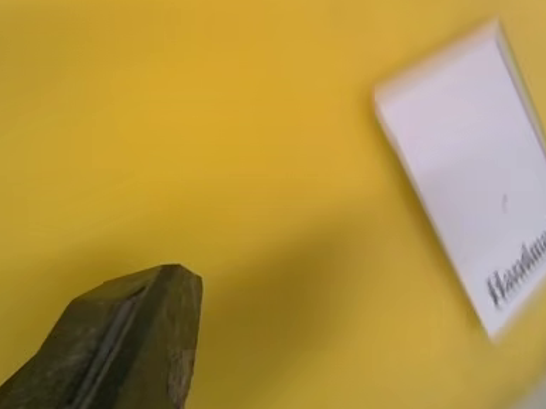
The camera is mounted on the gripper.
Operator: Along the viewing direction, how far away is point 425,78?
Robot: Somewhere near 170 mm.
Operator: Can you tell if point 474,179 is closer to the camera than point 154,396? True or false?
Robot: False.
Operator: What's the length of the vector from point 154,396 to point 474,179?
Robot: They're about 136 mm apart.
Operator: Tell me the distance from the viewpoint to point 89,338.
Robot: I'd say 70 mm.
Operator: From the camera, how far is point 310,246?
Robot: Approximately 146 mm.
